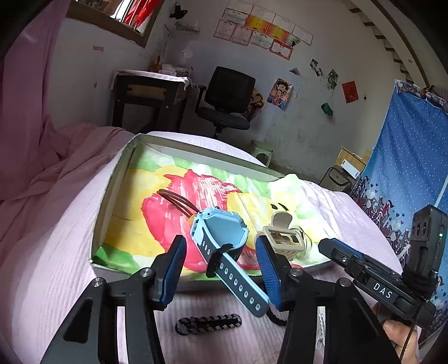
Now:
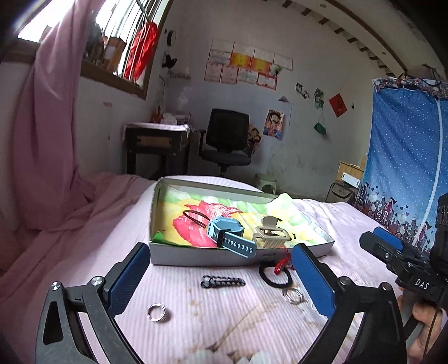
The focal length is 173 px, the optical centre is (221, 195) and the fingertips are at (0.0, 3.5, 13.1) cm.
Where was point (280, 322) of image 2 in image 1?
out of view
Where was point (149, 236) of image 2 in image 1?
[93, 241]
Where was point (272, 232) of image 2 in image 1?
[283, 237]
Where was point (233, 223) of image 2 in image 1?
[233, 222]
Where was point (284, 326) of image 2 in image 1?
out of view
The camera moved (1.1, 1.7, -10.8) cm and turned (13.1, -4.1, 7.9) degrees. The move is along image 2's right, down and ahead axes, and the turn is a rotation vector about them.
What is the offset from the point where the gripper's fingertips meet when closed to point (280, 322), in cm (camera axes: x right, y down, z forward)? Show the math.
In image 1: out of view, so can't triangulate
Depth by eye: about 13.8 cm
Right of the camera: about 6.3 cm
Down from the camera: about 13.5 cm
Offset = (right, down, depth) - fingertips = (6.3, 13.5, 13.8) - (0.0, 3.5, 13.1) = (6.3, 10.0, 0.7) cm
Is that point where the fingertips would close? no
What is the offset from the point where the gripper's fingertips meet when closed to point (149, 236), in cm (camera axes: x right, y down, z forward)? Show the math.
In image 1: (93, 241)
Lens distortion: too large to triangulate
Depth by eye: about 19.1 cm
Right of the camera: about -8.6 cm
Down from the camera: about 4.9 cm
Offset = (right, down, depth) - fingertips = (-8.6, 4.9, 19.1) - (0.0, 3.5, 13.1) = (-8.6, 1.4, 6.0) cm
Is that point where the fingertips would close? no
